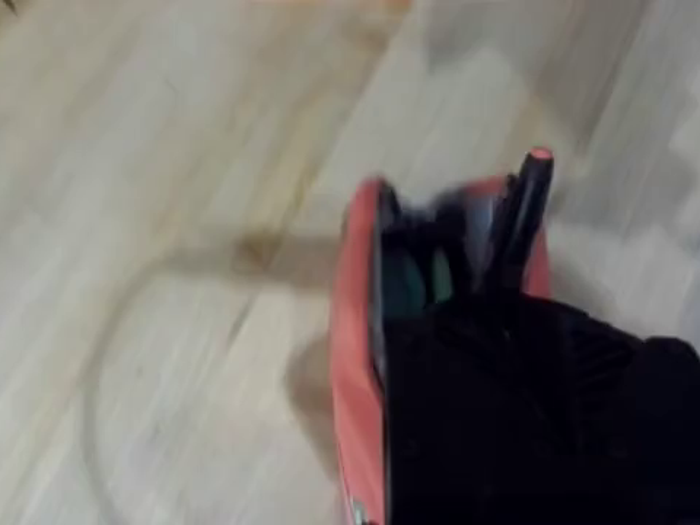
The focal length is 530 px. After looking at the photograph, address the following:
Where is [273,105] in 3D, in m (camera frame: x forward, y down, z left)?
(0.312, -0.091, 0.044)

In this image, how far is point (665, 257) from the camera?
1.021 ft

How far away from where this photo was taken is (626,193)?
316 mm

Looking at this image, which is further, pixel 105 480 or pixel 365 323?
pixel 105 480

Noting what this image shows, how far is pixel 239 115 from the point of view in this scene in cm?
31.0

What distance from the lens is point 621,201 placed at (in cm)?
31.5

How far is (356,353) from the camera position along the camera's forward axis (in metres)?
0.208

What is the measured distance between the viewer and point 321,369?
28.9 cm

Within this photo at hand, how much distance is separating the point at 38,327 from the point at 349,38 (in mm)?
238

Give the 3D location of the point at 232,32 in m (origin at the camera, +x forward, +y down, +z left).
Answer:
(0.319, -0.136, 0.069)

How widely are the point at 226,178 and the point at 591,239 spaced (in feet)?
0.708

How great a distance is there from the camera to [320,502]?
28.0 cm

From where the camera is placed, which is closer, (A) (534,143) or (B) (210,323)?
(B) (210,323)

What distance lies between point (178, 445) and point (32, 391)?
0.079 meters

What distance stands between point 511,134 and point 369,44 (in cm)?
10.2

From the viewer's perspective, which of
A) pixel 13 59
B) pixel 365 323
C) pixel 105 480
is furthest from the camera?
pixel 13 59

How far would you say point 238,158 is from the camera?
306 mm

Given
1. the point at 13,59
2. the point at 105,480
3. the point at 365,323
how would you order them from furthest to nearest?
the point at 13,59, the point at 105,480, the point at 365,323

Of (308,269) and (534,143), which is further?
(534,143)

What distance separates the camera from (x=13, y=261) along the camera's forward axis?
0.290 metres

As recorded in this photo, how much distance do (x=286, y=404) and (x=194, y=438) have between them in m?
0.050

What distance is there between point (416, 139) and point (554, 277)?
115 mm

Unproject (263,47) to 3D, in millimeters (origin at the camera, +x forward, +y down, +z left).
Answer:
(318, -127, 51)
